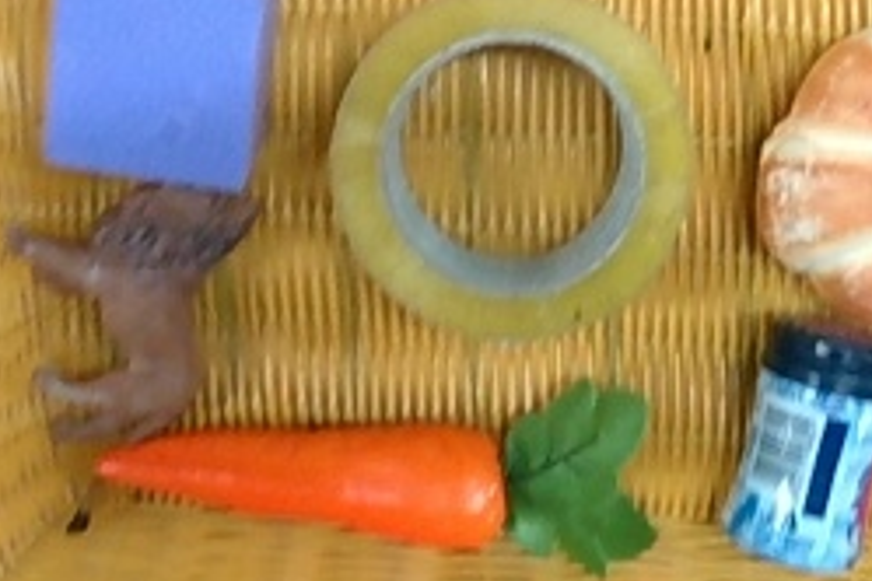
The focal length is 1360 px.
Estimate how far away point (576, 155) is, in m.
0.465
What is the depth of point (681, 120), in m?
0.413
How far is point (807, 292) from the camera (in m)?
0.474
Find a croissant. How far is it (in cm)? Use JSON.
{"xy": [856, 183], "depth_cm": 41.8}
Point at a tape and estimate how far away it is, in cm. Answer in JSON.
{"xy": [485, 292], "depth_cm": 42.9}
